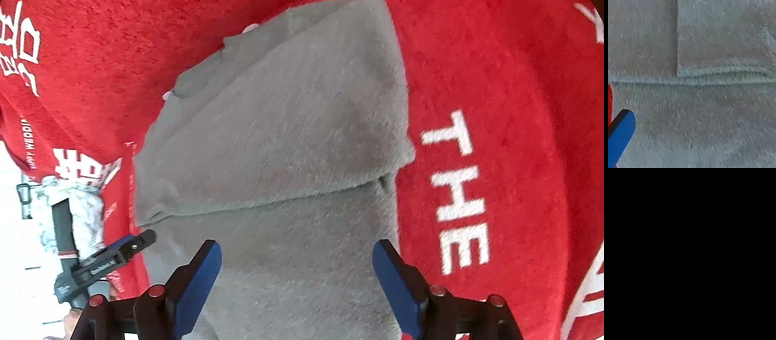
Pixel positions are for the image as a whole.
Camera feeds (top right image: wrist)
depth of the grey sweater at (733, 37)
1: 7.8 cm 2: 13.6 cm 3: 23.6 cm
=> 2
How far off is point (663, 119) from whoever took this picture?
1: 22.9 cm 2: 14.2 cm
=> 2
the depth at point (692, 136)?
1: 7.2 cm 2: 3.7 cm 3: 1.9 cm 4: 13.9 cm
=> 4
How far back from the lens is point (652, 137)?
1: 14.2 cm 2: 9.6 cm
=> 1
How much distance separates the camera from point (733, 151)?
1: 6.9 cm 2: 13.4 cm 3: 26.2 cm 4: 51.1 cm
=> 2
